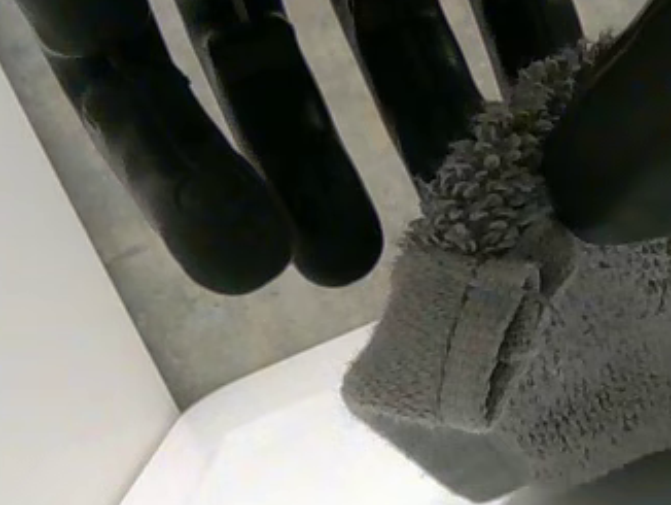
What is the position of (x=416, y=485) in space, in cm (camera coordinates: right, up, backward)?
(3.5, -10.1, -34.5)

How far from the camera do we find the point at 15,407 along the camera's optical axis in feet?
1.608

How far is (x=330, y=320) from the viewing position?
0.708 metres

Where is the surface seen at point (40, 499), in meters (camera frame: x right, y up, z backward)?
(-0.162, -0.138, -0.470)

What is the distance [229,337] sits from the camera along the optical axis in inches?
28.14

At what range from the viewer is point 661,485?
24.7cm

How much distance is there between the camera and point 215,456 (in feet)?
1.721

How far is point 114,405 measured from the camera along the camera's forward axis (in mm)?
601

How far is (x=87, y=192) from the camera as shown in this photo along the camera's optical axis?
2.292ft

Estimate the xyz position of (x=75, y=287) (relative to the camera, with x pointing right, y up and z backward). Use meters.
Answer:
(-0.189, -0.027, -0.632)

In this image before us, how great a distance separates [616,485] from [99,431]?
0.397m

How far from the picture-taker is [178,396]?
0.719 m

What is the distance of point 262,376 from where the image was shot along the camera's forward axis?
2.243 feet
